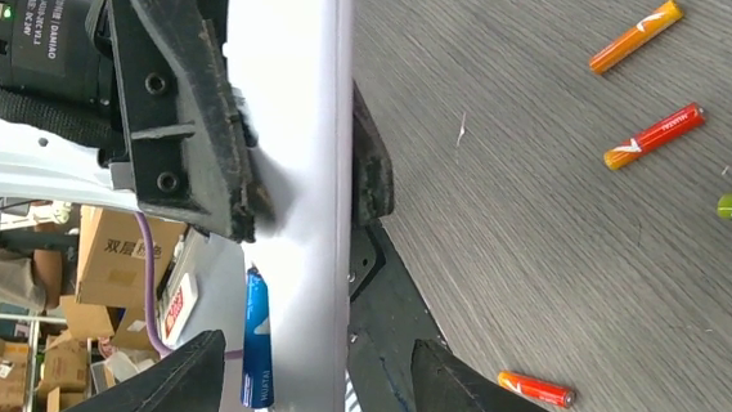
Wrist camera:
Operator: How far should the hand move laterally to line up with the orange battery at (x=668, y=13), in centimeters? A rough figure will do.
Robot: right 16
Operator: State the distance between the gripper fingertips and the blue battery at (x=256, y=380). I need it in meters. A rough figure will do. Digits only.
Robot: 0.02
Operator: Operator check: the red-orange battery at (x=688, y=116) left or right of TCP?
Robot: right
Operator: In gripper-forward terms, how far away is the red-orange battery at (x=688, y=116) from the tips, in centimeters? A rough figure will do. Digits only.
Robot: 12
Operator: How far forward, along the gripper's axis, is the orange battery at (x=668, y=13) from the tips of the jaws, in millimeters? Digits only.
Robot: 165
